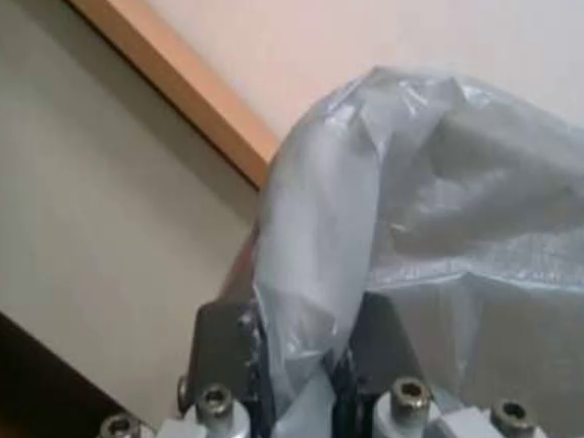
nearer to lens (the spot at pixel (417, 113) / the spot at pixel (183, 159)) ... spot at pixel (417, 113)
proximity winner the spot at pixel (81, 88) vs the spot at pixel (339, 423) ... spot at pixel (339, 423)
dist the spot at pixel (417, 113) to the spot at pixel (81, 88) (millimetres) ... 219
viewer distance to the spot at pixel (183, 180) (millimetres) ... 311
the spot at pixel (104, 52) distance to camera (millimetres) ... 286
